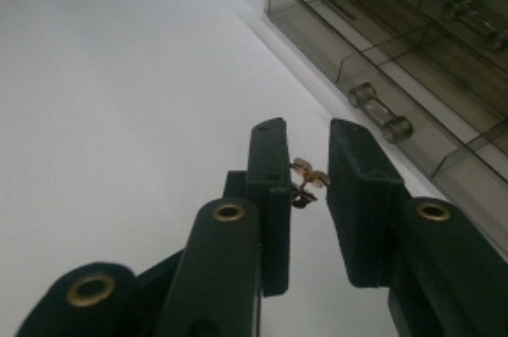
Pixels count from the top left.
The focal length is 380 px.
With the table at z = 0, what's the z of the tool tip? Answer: Around 2.3 inches.
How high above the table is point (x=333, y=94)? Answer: Around 0.0 inches.
